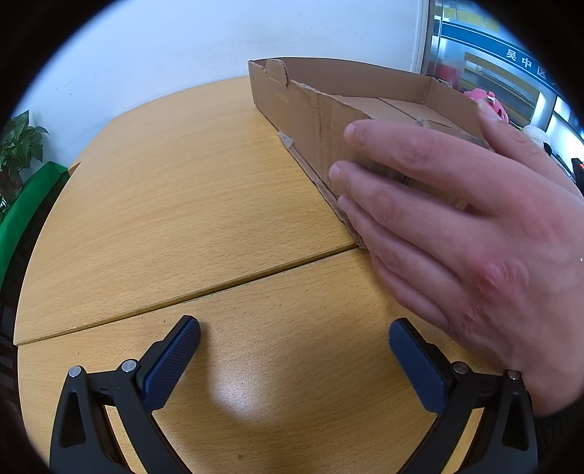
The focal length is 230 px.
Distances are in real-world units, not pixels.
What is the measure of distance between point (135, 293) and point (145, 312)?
0.063 ft

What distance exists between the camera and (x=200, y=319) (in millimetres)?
125

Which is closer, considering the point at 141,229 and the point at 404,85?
the point at 141,229

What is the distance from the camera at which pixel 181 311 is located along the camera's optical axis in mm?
127

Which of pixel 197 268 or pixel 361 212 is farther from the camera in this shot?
pixel 197 268

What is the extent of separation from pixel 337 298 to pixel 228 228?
95 millimetres

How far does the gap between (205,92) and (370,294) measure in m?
0.662

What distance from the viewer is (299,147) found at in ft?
0.637

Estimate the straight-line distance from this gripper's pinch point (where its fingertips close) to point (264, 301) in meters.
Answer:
0.018

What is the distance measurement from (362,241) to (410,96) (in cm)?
43.5

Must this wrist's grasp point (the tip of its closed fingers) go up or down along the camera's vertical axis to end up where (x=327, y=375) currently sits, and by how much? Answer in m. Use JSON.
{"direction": "down", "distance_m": 0.029}

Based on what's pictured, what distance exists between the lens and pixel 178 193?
195mm

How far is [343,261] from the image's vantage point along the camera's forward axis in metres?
0.147

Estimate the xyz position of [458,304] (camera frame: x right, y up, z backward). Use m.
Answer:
(0.059, -0.019, -0.063)

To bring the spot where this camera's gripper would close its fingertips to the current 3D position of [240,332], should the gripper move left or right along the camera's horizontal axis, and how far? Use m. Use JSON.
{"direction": "left", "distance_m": 0.030}

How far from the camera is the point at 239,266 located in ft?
0.479

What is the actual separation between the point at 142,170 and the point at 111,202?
0.062 m

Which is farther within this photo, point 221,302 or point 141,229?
point 141,229

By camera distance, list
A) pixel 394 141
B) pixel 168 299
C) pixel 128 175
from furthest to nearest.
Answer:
pixel 128 175 > pixel 168 299 > pixel 394 141

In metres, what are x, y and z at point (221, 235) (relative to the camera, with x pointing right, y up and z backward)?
(-0.054, 0.012, -0.162)

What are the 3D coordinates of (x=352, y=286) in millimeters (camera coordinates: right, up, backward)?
(37, -22, -137)

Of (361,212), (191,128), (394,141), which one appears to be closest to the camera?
(394,141)

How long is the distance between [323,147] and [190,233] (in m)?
0.120

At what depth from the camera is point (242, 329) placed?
122 mm

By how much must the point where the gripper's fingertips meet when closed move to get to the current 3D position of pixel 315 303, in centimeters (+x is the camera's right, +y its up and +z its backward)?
(1.3, 0.4, -0.1)

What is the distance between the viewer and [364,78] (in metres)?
0.303

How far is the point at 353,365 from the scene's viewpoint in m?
0.104
